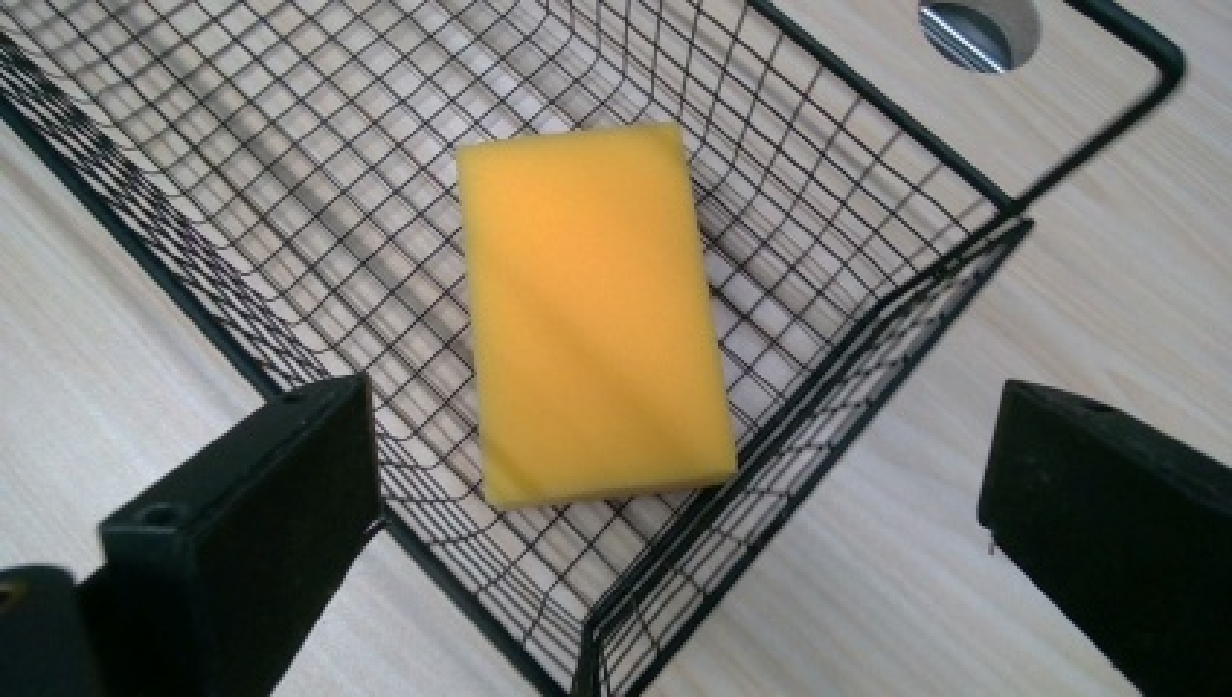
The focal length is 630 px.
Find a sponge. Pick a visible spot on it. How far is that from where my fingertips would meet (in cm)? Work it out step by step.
Where the fingertips would meet: pixel (664, 385), depth ≈ 11.2 cm
Sponge: pixel (602, 309), depth ≈ 18.0 cm
Ahead = object depth - fingertip depth = 18.0 - 11.2 = 6.8 cm
Right of the fingertips ≈ -1.2 cm
Down from the fingertips ≈ -1.8 cm
Distance = sqrt(ahead^2 + right^2 + down^2) = sqrt(6.8^2 + (-1.2)^2 + (-1.8)^2) = 7.1 cm
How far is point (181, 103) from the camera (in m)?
0.229
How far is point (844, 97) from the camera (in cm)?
23.9
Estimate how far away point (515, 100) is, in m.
0.234
